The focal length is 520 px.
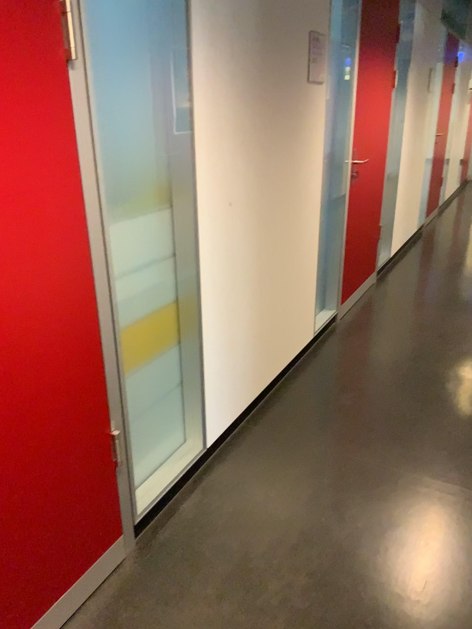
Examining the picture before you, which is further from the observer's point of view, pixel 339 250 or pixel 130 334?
pixel 339 250

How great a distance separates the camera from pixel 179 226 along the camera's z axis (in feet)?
6.08

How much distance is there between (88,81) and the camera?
49.6 inches

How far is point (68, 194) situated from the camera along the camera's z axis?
1.27 metres

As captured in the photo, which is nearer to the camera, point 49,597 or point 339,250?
point 49,597

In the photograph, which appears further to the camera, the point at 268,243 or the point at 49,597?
the point at 268,243

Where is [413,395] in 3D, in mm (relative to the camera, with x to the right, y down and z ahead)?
(907, 448, 2662)

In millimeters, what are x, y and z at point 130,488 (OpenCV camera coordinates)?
(-340, 589, 1696)

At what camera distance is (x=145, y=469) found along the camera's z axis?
1920mm

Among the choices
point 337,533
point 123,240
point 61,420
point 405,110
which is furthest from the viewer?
point 405,110

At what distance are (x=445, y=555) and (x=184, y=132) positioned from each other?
1638mm

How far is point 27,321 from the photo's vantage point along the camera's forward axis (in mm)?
1224

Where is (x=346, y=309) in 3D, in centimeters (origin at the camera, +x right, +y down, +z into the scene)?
(80, 1, 376)

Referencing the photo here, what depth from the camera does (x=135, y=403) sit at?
1797mm

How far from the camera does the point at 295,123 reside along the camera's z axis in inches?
93.7

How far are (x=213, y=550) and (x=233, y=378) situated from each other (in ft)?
2.42

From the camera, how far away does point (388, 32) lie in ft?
11.9

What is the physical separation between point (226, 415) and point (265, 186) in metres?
1.01

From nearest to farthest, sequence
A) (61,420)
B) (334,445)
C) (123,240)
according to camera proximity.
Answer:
(61,420) → (123,240) → (334,445)

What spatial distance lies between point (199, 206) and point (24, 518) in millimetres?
1087

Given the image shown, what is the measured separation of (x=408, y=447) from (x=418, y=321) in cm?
147

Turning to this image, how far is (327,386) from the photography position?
280cm

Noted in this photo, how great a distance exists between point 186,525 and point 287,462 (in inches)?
20.8
